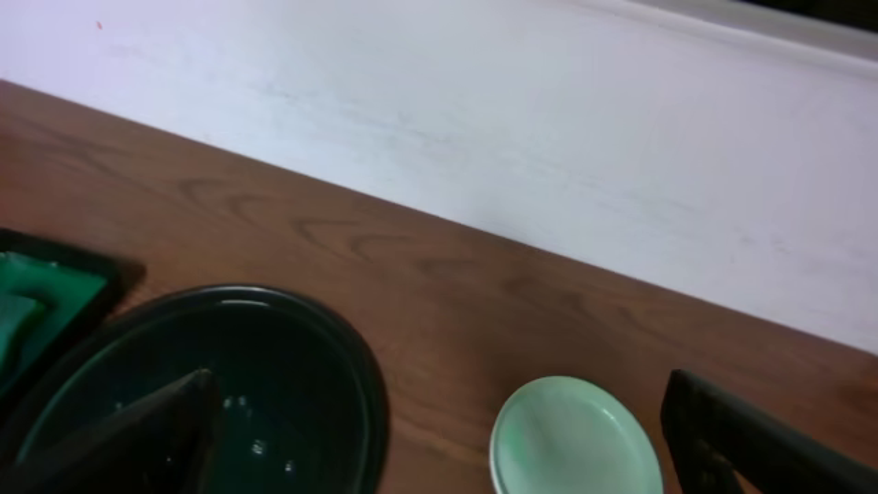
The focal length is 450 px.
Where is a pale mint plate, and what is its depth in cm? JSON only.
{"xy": [576, 442], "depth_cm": 50.0}
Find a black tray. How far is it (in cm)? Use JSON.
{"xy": [316, 358], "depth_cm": 52.6}
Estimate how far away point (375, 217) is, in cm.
70.3
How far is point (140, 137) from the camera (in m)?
0.749
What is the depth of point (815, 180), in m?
0.504
